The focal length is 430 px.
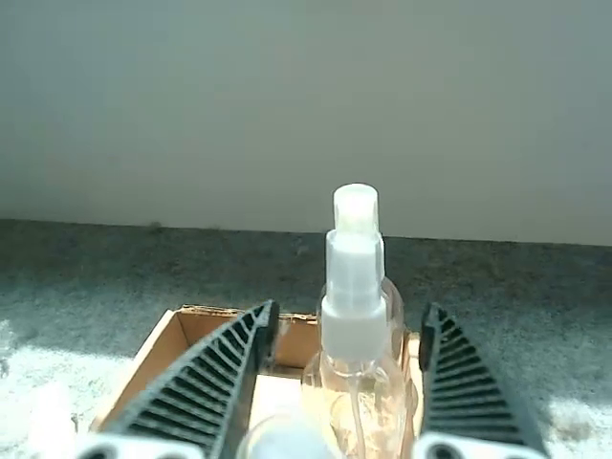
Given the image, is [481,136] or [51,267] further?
[51,267]

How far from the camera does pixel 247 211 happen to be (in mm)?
410

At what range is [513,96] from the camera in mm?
315

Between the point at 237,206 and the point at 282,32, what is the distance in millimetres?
160

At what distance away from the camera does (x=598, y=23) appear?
28.1 centimetres

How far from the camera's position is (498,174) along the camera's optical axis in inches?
13.72

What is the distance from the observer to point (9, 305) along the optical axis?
34.8 centimetres

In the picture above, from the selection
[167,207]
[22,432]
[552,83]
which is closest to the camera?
[22,432]

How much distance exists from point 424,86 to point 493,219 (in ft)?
0.428

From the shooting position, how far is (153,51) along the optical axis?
13.47 inches

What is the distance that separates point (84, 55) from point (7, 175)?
0.569 ft

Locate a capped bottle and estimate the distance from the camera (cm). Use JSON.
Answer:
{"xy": [353, 287], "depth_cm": 13.7}

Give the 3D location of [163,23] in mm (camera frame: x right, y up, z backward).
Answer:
(-116, 157, -329)

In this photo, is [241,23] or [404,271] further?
[404,271]

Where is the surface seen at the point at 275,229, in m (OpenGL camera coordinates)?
(-0.040, 0.000, -0.415)

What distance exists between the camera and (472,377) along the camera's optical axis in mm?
92

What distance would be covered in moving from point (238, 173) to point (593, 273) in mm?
303

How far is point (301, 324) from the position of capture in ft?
0.861
